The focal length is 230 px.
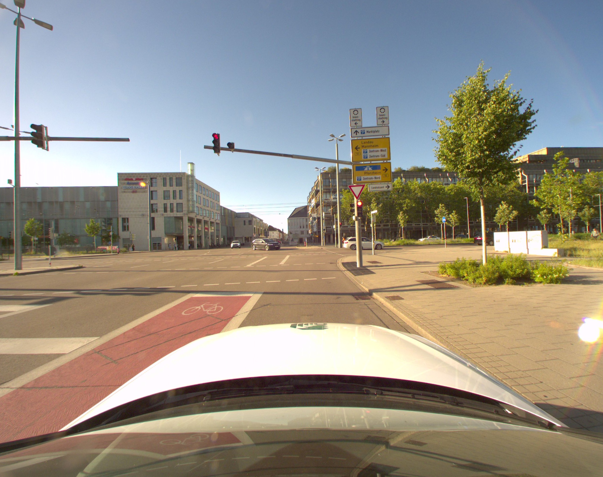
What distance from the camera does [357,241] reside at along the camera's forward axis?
83.5 ft

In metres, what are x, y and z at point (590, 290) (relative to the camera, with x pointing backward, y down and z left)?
(-4.92, 1.15, -6.20)

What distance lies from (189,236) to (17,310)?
77.8 meters

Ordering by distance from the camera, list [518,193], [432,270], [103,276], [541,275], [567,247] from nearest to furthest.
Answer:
[541,275], [432,270], [103,276], [567,247], [518,193]

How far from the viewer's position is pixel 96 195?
59998mm

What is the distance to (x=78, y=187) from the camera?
196ft

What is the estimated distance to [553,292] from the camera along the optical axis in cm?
493

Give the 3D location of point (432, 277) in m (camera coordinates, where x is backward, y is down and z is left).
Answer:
(-7.54, 1.31, -4.23)

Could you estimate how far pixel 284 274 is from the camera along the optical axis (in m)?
9.57

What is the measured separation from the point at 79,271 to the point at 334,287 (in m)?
13.4

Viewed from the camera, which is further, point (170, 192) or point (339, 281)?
point (170, 192)

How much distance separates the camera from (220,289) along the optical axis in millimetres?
6837

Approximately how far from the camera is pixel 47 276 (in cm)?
1022

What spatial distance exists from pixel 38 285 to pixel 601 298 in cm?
1554

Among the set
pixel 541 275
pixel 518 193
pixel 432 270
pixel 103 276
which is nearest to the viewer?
pixel 541 275

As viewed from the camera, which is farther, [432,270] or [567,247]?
[567,247]

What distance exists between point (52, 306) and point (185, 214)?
207 ft

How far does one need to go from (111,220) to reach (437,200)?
303 feet

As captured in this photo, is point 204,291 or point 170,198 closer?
point 204,291

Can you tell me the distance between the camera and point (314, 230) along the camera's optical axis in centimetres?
6699

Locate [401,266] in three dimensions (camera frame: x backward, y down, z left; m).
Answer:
(-10.27, 1.32, -4.35)

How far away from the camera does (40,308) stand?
516 centimetres

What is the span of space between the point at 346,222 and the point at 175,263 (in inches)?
2235
